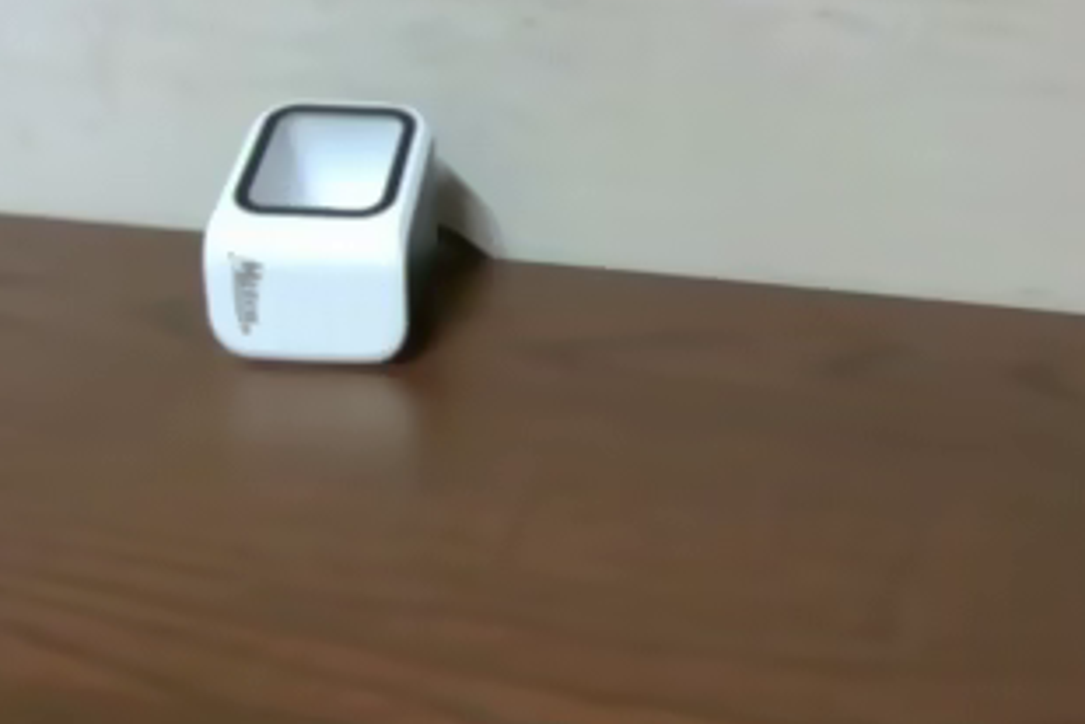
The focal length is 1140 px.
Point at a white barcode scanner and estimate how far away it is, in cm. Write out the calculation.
Location: (323, 218)
Edge pixels: (208, 234), (432, 234)
Apparent span = 432 - 208 = 224 px
Real span ≈ 9.3 cm
Distance from the camera = focal length * real span / apparent span = 1140 * 9.3 / 224 = 47.3 cm
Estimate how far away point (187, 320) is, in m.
0.54
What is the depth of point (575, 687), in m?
0.34
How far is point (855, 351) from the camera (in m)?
0.54
